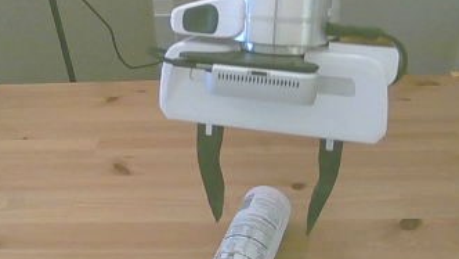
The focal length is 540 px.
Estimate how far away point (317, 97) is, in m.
0.451
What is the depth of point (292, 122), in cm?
46.2
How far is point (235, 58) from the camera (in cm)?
45.9
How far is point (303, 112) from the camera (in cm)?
45.7
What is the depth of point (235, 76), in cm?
46.6
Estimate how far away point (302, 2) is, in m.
0.415
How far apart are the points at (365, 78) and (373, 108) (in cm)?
2.6
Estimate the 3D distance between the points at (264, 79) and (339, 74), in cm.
6.3
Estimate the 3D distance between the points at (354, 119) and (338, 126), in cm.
1.5
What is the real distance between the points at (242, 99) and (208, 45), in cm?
5.6
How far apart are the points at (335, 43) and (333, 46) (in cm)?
0.7
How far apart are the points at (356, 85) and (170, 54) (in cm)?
15.9
